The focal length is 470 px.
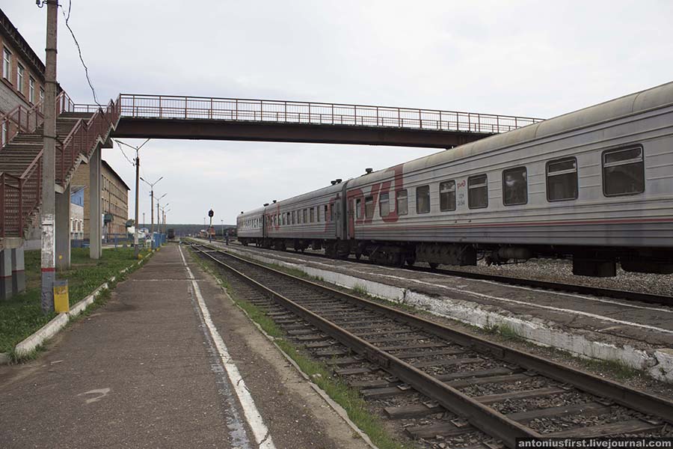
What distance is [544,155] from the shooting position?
380 inches

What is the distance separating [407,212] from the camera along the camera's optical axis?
14.6 metres

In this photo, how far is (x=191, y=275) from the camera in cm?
1873

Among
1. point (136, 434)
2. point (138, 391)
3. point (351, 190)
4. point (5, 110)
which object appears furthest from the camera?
point (5, 110)

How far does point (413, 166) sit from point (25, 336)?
1070 cm

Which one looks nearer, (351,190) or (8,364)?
(8,364)

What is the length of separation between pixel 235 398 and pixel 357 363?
6.11 feet

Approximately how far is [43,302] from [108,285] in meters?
5.41

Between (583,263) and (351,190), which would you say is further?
(351,190)

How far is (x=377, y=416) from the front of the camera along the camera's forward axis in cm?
432

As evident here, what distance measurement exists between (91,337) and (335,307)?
472 cm

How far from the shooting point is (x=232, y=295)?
12820 mm

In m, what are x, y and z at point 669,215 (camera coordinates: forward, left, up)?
(7.30, -5.14, 0.13)

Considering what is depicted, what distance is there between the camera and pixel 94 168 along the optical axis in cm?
2361

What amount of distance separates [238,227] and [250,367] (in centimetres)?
4871

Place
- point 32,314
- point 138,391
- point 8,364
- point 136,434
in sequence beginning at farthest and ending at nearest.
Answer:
point 32,314, point 8,364, point 138,391, point 136,434

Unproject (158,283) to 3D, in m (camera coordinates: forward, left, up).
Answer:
(15.58, 5.84, -1.93)

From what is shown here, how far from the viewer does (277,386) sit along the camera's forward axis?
5039 mm

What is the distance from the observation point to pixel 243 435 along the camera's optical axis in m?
3.75

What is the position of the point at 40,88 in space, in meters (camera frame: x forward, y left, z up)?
(30.45, 19.01, 8.72)

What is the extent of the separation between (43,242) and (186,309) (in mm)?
3052

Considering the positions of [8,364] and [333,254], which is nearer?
[8,364]

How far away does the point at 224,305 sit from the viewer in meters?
10.9
